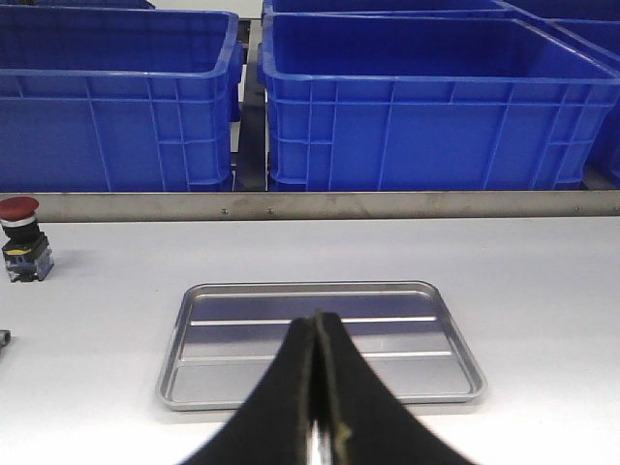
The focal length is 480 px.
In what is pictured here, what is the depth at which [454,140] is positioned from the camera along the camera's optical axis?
0.575 m

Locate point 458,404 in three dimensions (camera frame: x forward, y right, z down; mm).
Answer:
(345, 109, 131)

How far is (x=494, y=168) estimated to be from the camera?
0.600 meters

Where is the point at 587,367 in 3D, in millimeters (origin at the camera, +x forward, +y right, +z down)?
(383, 223, 116)

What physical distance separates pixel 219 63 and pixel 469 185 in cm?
34.3

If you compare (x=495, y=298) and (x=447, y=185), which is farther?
(x=447, y=185)

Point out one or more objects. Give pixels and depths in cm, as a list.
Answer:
- silver tray (391, 370): 36.8 cm

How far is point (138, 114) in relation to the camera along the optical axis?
20.91 inches

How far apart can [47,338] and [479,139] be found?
0.496 m

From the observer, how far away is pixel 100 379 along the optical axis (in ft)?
1.169

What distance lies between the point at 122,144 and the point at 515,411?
473 millimetres

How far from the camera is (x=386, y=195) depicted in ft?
1.976

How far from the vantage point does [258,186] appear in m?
0.603

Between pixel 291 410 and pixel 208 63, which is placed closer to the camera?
pixel 291 410

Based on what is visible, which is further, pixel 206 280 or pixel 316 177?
pixel 316 177

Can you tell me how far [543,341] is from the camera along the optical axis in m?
0.409

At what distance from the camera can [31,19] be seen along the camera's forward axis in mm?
748

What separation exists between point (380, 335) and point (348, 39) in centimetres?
56.4
